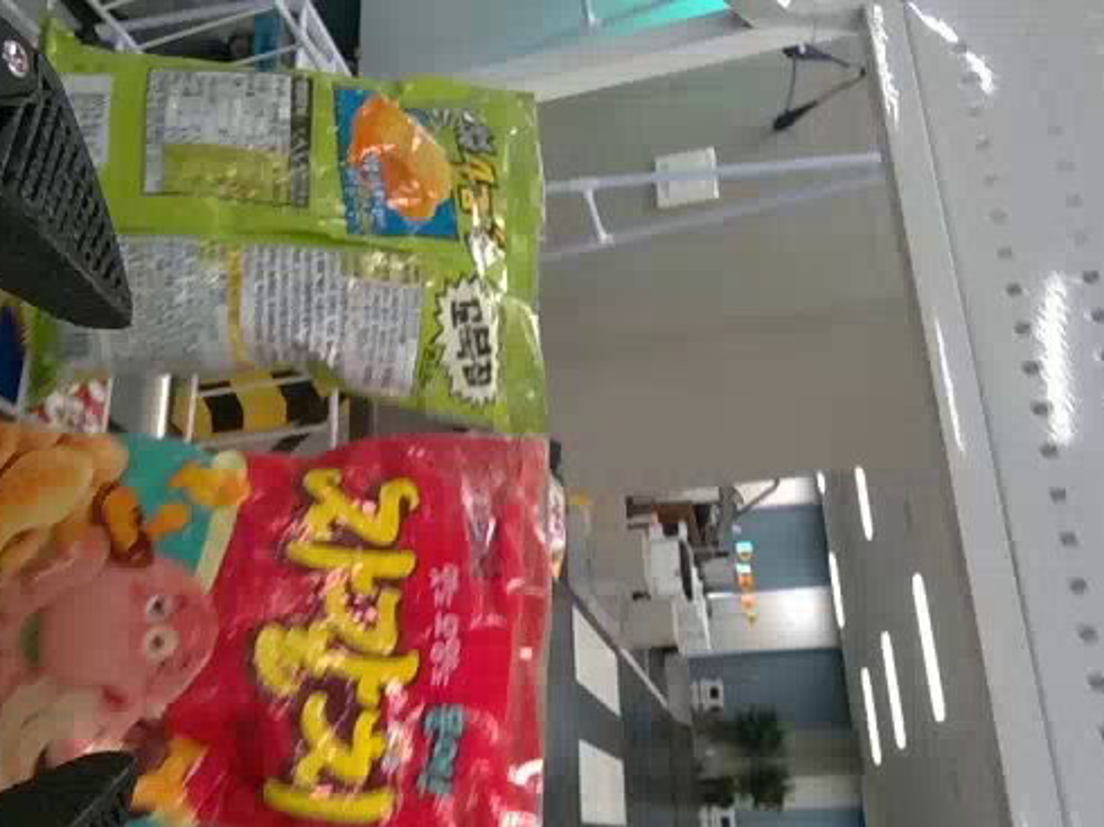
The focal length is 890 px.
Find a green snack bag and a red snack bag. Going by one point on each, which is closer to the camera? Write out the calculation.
Green snack bag: at (339, 226), depth ≈ 36.3 cm
Red snack bag: at (307, 636), depth ≈ 29.8 cm
Depths: 29.8 < 36.3
Closer to the camera: red snack bag
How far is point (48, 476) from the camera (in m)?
0.305
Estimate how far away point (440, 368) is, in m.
0.375
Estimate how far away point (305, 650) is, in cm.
29.7
